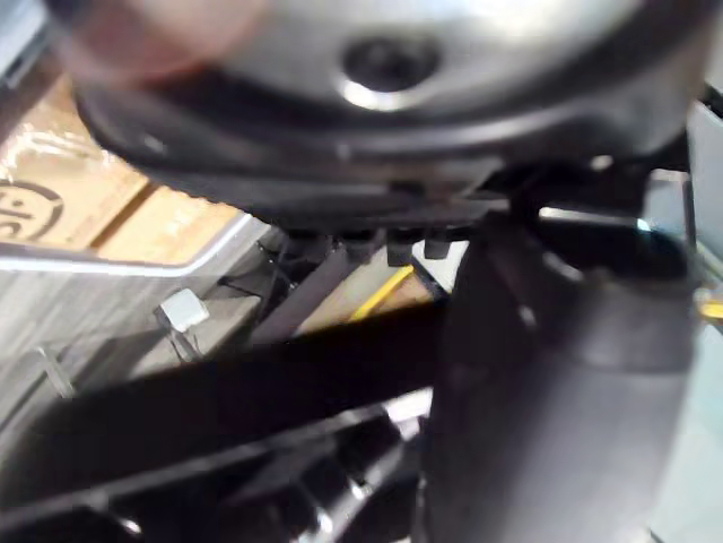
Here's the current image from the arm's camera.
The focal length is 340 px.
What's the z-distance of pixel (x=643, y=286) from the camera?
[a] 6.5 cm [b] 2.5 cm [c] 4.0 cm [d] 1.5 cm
c
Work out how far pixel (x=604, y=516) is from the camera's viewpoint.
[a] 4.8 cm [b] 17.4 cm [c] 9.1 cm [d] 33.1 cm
a
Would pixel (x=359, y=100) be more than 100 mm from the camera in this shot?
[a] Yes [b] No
b
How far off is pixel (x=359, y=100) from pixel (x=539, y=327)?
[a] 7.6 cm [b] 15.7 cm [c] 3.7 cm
c
